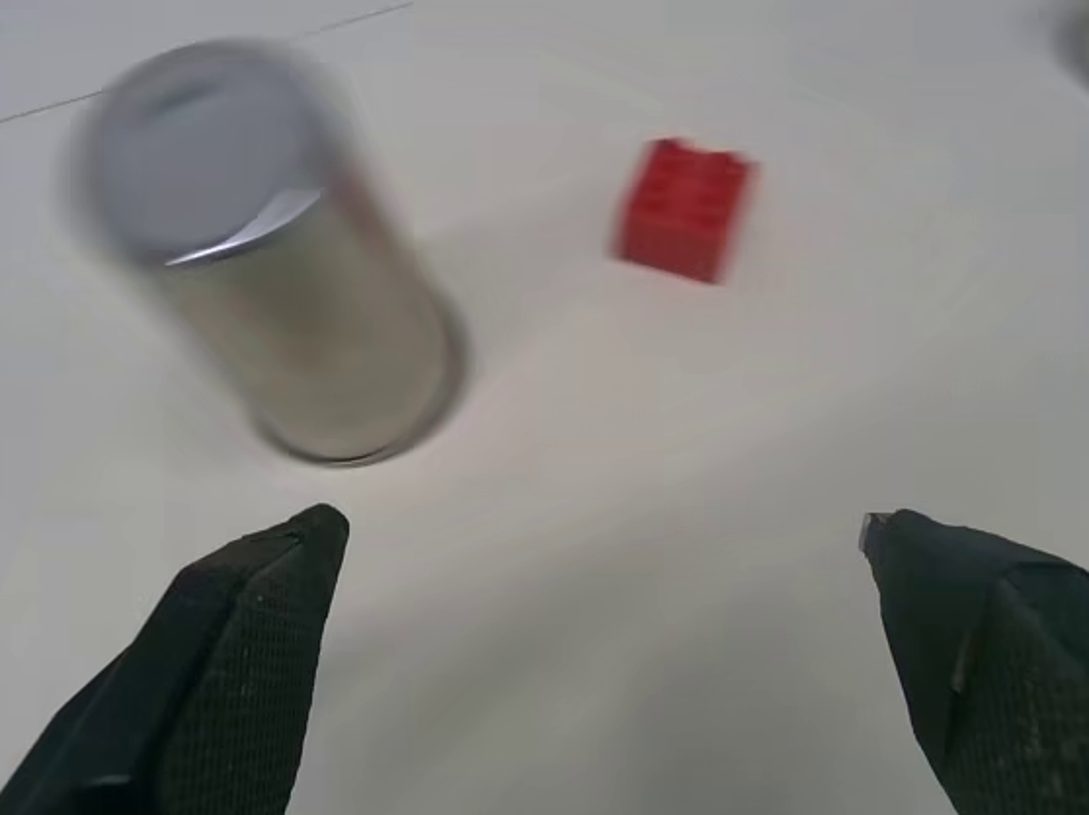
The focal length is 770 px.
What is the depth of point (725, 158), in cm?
21.7
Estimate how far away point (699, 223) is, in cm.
20.9
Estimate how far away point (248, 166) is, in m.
0.137
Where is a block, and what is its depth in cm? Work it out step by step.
Position in the image: (687, 199)
Edges: (664, 270), (704, 150)
Size in pixels = √((704 - 664)² + (270 - 150)²) = 126 px
True size ≈ 3.5 cm
Depth = focal length × true size / size in pixels = 770 × 3.5 / 126 = 21.4 cm
